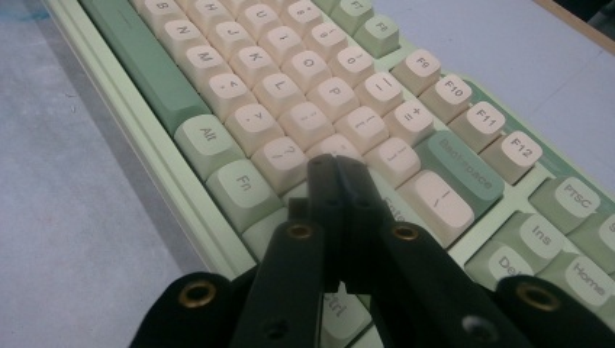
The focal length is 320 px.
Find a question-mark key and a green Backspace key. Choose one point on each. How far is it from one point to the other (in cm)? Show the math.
Question-mark key: pixel (282, 157), depth ≈ 11.3 cm
Green Backspace key: pixel (459, 168), depth ≈ 12.2 cm
Gap across the image ≈ 6.8 cm
Depth gap = 12.2 − 11.3 = 0.9 cm
Distance = √(gap across the image² + depth gap²) = √(6.8² + 0.9²) = 6.9 cm
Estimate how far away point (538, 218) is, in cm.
11.6
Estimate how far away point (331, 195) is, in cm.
8.3
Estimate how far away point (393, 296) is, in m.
0.06
